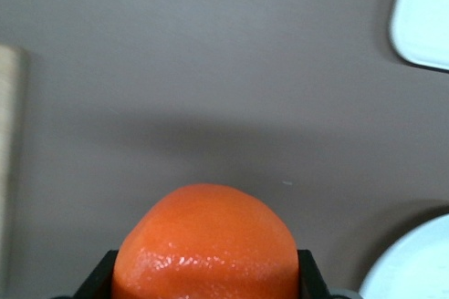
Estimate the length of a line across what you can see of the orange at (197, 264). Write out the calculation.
Actual size ≈ 7.0 cm
Opposite edges: (115, 264), (297, 264)
Apparent size = 297 − 115 = 182 px
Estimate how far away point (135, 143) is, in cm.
32.5
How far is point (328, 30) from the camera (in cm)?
32.1
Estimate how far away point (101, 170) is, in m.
0.327
